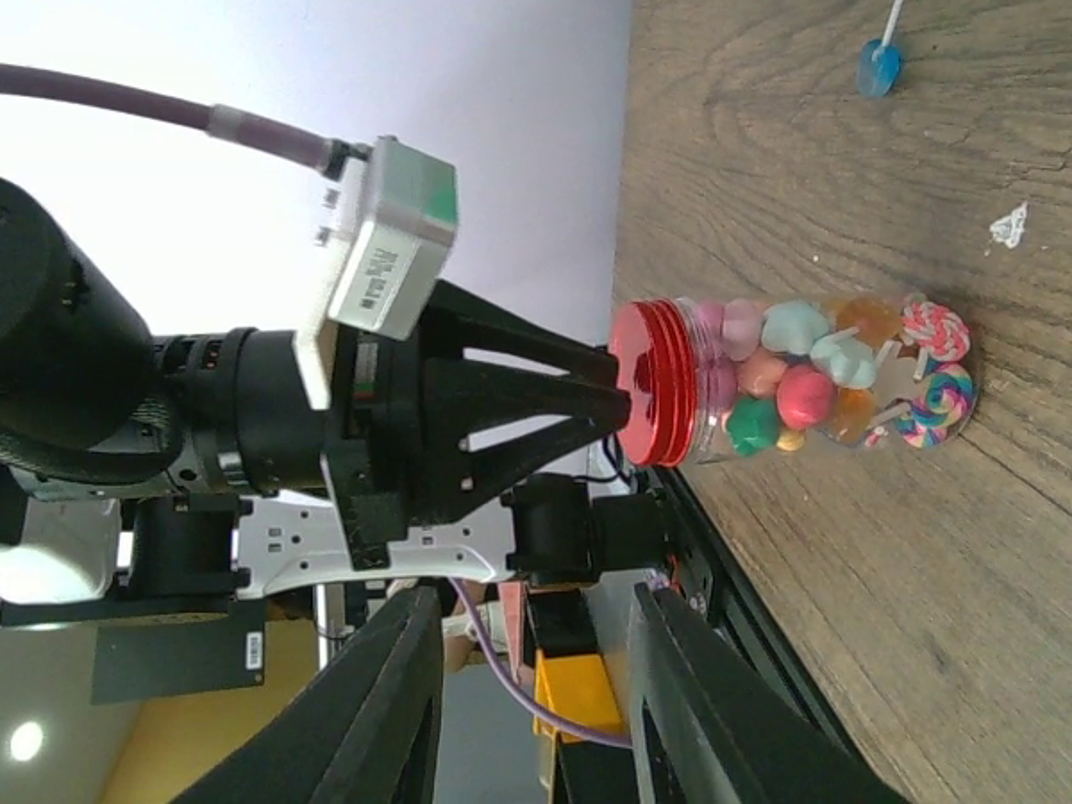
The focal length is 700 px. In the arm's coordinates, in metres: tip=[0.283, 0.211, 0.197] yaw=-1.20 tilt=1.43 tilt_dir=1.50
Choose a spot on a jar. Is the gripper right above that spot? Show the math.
Jar: pixel (728, 379)
Spot straight below the gripper: right of the picture
Offset right in the picture ≈ -0.138 m
Offset up in the picture ≈ 0.033 m
Picture right, in the arm's axes = (cos(yaw), sin(yaw)) = (cos(-1.20), sin(-1.20)) = (0.362, -0.932)
Picture up, in the arm's axes = (-sin(yaw), cos(yaw)) = (0.932, 0.362)
Move = offset right × picture right + offset up × picture up = -0.138 × (0.362, -0.932) + 0.033 × (0.932, 0.362) = (-0.019, 0.141) m
New position = tip + move = (0.283, 0.211) + (-0.019, 0.141) = (0.264, 0.352) m
Length of the move = √((-0.019)² + 0.141²) = 0.142 m
Lined up (within 0.02 m)? 0.142 ≥ 0.02, so no
